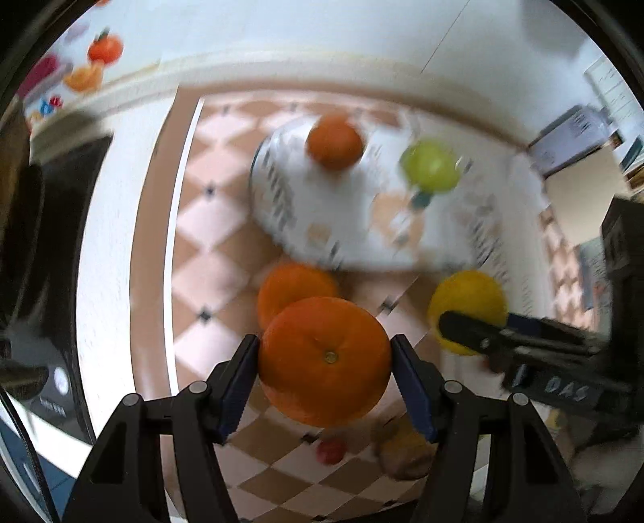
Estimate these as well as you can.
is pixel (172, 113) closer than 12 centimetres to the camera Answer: No
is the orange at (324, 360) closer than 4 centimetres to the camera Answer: No
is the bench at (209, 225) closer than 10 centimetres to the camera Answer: No
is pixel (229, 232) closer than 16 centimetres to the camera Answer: No
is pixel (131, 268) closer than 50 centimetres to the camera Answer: Yes
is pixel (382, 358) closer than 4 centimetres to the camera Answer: No
